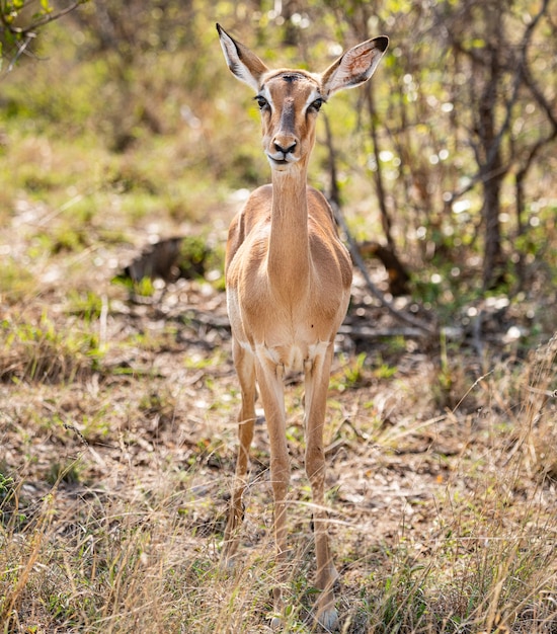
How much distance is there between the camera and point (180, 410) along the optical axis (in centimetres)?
1002

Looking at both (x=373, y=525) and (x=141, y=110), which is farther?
(x=141, y=110)

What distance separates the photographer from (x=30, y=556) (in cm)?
576

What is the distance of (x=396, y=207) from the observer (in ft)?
46.3

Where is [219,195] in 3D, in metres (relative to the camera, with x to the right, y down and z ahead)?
(-0.67, -1.37, 18.28)

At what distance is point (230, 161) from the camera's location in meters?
20.2

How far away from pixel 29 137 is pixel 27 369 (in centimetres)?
1139

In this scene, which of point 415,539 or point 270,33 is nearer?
point 415,539

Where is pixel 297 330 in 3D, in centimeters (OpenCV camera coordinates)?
(8, 6, 702)

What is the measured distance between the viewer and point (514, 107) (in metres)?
15.0

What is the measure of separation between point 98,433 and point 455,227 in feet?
18.7

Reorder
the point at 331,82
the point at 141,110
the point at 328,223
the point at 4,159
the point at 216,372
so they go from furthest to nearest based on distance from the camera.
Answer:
1. the point at 141,110
2. the point at 4,159
3. the point at 216,372
4. the point at 328,223
5. the point at 331,82

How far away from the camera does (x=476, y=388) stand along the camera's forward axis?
10656 mm

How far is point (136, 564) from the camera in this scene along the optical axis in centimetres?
579

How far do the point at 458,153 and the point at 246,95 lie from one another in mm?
7818

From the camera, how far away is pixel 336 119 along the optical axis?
19594 millimetres

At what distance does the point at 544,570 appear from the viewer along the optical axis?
598cm

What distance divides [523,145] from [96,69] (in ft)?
38.4

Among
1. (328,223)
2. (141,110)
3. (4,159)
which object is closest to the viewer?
(328,223)

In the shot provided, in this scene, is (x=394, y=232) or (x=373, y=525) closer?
(x=373, y=525)

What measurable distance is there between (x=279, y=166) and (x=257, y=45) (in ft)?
25.9

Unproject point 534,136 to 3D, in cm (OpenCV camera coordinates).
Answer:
(245, -173, 1544)

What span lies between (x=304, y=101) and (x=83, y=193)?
27.8ft
